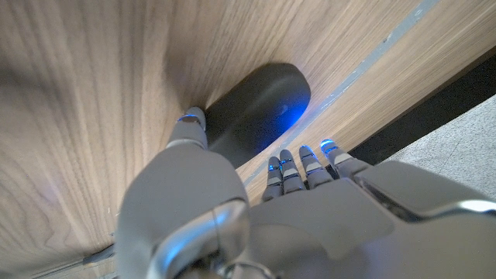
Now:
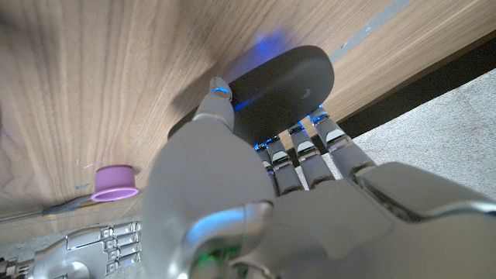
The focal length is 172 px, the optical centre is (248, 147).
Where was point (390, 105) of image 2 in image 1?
[449, 100]
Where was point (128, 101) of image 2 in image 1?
[150, 143]
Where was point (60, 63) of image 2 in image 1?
[79, 115]
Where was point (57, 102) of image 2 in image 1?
[82, 155]
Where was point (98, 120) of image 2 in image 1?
[123, 167]
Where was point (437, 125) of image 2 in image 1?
out of view
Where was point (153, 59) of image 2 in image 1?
[170, 94]
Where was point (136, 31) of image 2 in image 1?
[150, 66]
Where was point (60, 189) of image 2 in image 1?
[97, 238]
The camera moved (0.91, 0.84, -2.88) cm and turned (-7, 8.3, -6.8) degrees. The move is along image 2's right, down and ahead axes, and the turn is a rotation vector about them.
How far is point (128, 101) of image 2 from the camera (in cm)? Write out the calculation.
Match in image 1: (150, 143)
Lens distortion: small
With the camera's turn undone = (150, 143) rotated by (7, -8.3, 6.8) degrees = (115, 106)
Disparity in x = 115 - 128 = -13 px
Pixels from centre = 115 - 248 = -133 px
Depth = (focal length × move right - pixels from centre × move ahead) / disparity = (172 × 0.91 - (-133) × (-2.88)) / (-13) = (156.52 - 383.04) / (-13) = -226.52 / (-13) = 17.4 cm
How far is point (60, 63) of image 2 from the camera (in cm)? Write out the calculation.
Match in image 1: (79, 115)
Lens distortion: small, but non-square pixels can throw off triangulation
Depth ≈ 12.2 cm
